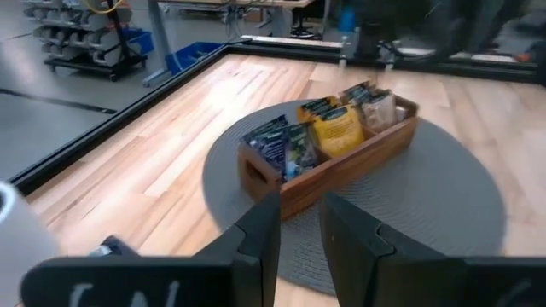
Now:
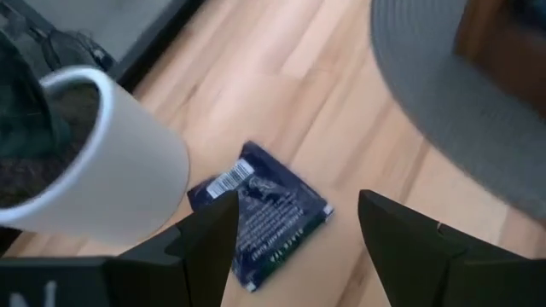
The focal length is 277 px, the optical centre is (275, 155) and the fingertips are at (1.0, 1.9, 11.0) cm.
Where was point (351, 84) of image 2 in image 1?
[186, 202]
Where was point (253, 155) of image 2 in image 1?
[112, 244]
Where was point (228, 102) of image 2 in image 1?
[101, 211]
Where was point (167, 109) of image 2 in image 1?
[50, 213]
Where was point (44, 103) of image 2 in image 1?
out of view
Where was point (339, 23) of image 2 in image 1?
[188, 166]
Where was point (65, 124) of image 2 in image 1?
out of view
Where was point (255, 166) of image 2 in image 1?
[111, 250]
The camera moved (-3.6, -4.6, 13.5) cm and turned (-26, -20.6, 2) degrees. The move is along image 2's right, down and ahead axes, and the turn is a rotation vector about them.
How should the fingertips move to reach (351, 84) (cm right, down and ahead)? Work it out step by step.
Match in image 1: (186, 202)
Lens distortion: small
Corrected for the turn = (186, 202) rotated by (26, 20.6, -2) degrees = (289, 74)
Shift in x = 289 - 351 = -62 px
Pixels from centre = 289 - 275 = 14 px
Depth = (focal length × move right - pixels from centre × move ahead) / shift = (277 × (-3.6) - 14 × 13.5) / (-62) = (-997.2 - 189) / (-62) = -1186.2 / (-62) = 19.1 cm
Right of the camera = (x - centre x) × depth / focal length = (351 - 275) × 19.1 / 277 = 5.2 cm
Down from the camera = (y - centre y) × depth / focal length = (84 - 155) × 19.1 / 277 = -4.9 cm
Offset = (right, down, depth) - fingertips = (5.2, -4.9, 19.1) - (1.0, 1.9, 11.0) = (4.2, -6.8, 8.1) cm
Is that point where the fingertips would close? no
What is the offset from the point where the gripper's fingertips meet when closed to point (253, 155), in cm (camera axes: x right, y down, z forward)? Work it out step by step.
Match in image 1: (112, 244)
Lens distortion: small
Corrected for the turn = (112, 244) rotated by (26, 20.6, -2) degrees = (232, 114)
Shift in y = 114 - 155 = -41 px
Pixels from centre = 114 - 155 = -41 px
Depth = (focal length × move down - pixels from centre × move ahead) / shift = (277 × (-4.6) - (-41) × 13.5) / (-41) = (-1274.2 - (-553.5)) / (-41) = -720.7 / (-41) = 17.6 cm
Right of the camera = (x - centre x) × depth / focal length = (253 - 275) × 17.6 / 277 = -1.4 cm
Down from the camera = (y - centre y) × depth / focal length = (155 - 155) × 17.6 / 277 = 0.0 cm
Offset = (right, down, depth) - fingertips = (-1.4, 0.0, 17.6) - (1.0, 1.9, 11.0) = (-2.4, -1.9, 6.6) cm
Is that point where the fingertips would close? no
